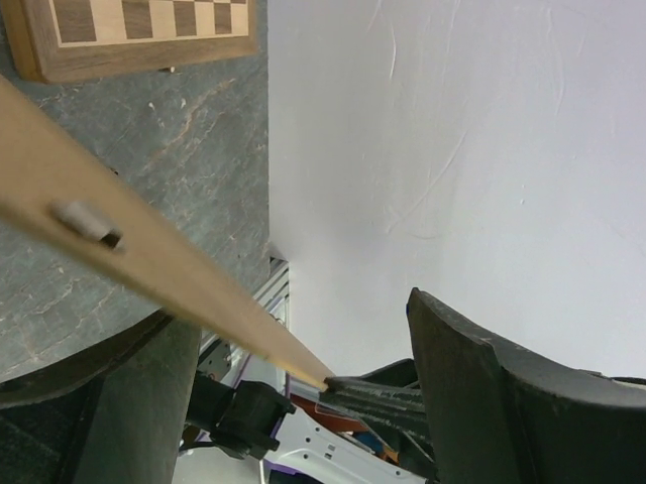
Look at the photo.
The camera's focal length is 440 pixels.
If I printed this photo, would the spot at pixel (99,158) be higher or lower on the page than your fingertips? higher
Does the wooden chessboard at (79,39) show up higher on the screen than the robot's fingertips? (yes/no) yes
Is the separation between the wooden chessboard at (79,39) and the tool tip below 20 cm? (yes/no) no
